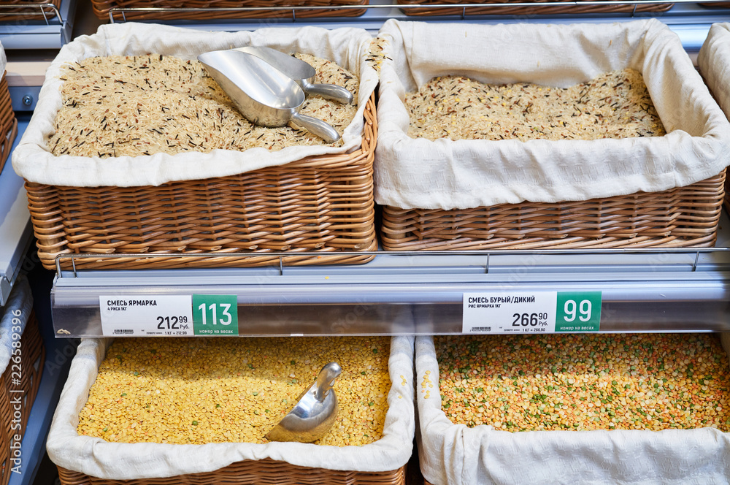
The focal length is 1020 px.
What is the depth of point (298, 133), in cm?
108.3
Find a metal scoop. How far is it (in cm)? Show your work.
Pixel: (262, 91)
Edges: (201, 55), (336, 139)
Size in the image = sqrt((336 - 201)**2 + (139 - 55)**2) = 159 px
True size ~ 17.4 cm
Depth = focal length * true size / size in the image = 1020 * 17.4 / 159 = 111.6 cm
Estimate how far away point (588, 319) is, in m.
1.04
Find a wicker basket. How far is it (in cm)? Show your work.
Pixel: (218, 215)
Edges: (37, 232), (373, 203)
Size in the image = sqrt((373 - 37)**2 + (232 - 203)**2) = 337 px
True size ~ 33.9 cm
Depth = focal length * true size / size in the image = 1020 * 33.9 / 337 = 102.6 cm
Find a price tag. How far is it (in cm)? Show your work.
Pixel: (531, 311)
Edges: (463, 312), (600, 311)
Size in the image = sqrt((600 - 463)**2 + (312 - 311)**2) = 137 px
True size ~ 13.9 cm
Depth = focal length * true size / size in the image = 1020 * 13.9 / 137 = 103.5 cm
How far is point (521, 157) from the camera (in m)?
1.02
